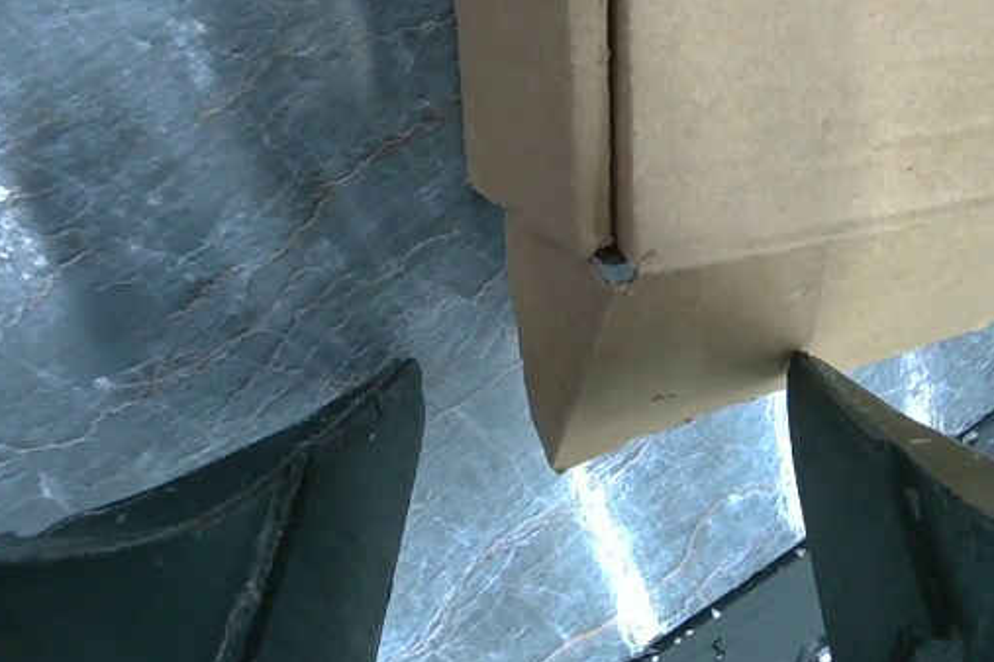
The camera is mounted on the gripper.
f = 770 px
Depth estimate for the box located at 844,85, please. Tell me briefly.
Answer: It's 11.3 cm away.
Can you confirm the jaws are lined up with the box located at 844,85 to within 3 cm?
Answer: no
